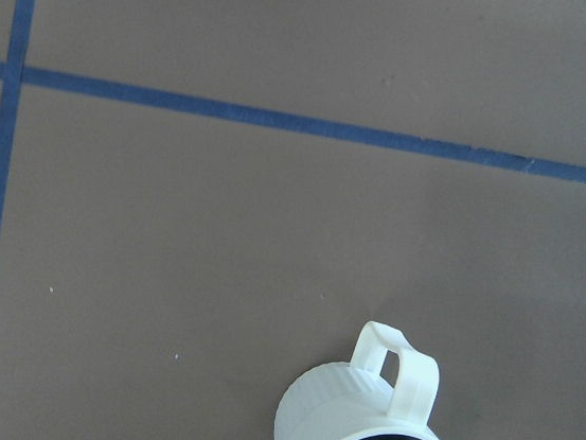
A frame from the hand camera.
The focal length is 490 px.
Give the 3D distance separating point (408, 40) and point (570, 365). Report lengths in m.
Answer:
Close to 0.223m.
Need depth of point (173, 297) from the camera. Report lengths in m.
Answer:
Its depth is about 0.280m.
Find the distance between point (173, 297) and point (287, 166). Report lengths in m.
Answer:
Best guess: 0.099m.
